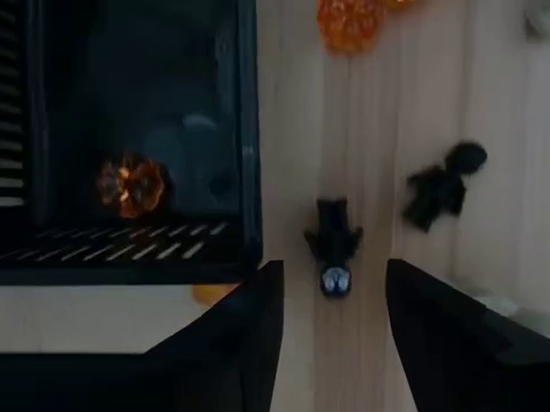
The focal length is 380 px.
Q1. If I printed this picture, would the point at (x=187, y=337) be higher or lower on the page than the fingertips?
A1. lower

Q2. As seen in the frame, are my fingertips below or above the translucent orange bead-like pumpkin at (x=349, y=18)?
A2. below

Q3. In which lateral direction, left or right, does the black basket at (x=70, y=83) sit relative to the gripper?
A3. left

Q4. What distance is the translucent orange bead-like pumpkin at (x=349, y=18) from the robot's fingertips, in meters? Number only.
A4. 0.091

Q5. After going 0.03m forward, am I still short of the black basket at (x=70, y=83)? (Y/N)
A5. Y

